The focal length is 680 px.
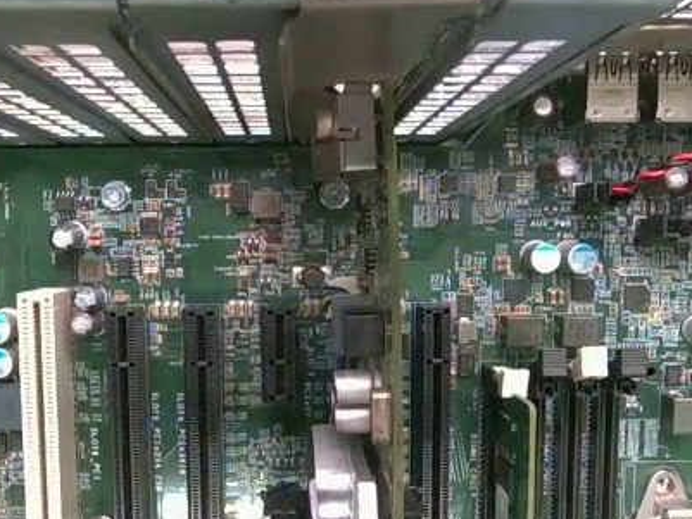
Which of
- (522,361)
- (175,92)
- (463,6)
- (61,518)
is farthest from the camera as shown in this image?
(522,361)

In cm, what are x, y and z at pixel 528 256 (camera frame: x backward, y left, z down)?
(-18.3, -4.8, -0.1)

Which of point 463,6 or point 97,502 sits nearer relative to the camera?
point 463,6

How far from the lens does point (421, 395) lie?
0.18 metres

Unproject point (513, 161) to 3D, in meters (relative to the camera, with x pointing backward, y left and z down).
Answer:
(-0.189, -0.045, -0.027)

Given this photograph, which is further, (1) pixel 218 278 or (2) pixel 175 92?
(1) pixel 218 278

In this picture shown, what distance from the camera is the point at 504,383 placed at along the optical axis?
0.17 metres

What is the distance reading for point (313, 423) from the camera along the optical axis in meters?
0.19

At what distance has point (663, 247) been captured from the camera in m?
0.19

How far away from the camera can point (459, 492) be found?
0.624 feet

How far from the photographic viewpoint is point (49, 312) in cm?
16.7

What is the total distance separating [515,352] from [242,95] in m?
0.11

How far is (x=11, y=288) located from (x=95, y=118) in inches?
2.60

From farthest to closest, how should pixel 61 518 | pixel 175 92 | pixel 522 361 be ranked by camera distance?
pixel 522 361 > pixel 61 518 > pixel 175 92

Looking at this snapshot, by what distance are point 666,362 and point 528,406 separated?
5.7 centimetres

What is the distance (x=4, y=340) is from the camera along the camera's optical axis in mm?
171

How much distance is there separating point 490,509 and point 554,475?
0.81 inches

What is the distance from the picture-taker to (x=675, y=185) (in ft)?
0.60

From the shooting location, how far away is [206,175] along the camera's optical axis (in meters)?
0.18

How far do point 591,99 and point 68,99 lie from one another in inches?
4.88

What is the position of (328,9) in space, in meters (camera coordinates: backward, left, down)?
(-0.076, 0.002, -0.027)

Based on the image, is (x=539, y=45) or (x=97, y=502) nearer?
(x=539, y=45)

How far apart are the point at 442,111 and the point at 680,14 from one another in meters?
0.06
